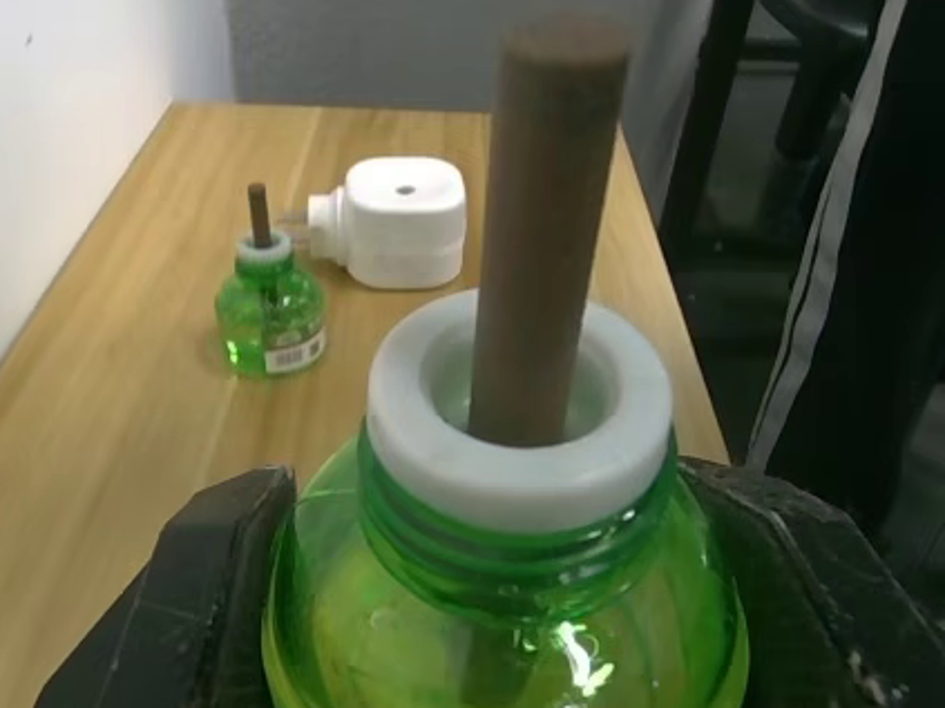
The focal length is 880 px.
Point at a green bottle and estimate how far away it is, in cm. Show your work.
Pixel: (506, 633)
Endpoints: (268, 680), (710, 538)
Apparent size = sqrt((710 - 268)^2 + (680 - 538)^2) = 464 px
Actual size: about 3.9 cm
Depth = focal length * actual size / apparent size = 880 * 3.9 / 464 = 7.4 cm
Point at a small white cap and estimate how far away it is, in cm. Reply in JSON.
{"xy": [555, 488], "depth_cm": 6.1}
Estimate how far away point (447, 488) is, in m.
0.062
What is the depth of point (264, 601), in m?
0.076
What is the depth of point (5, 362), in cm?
38.3
